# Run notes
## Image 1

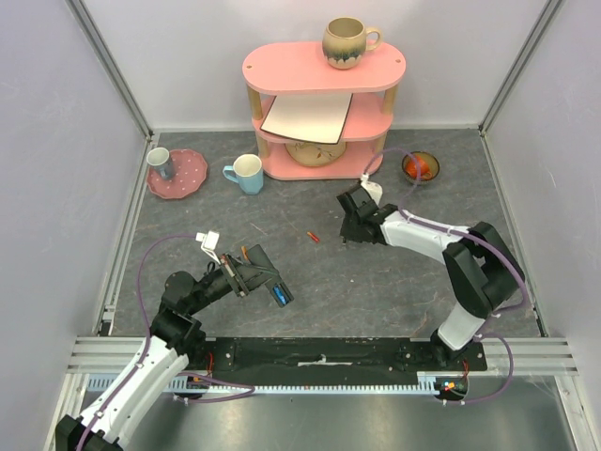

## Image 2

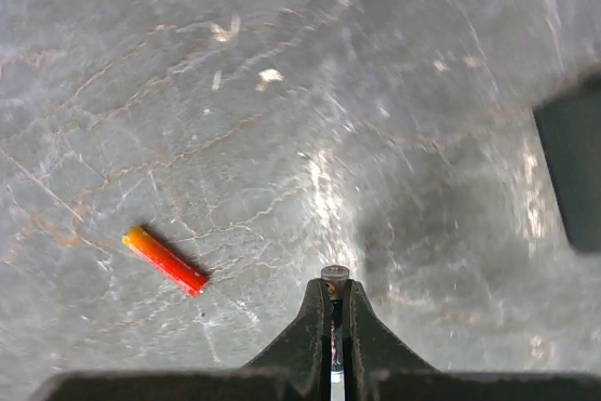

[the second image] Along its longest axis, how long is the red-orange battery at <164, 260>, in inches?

1.7 in.

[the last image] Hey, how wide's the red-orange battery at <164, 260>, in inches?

0.5 in.

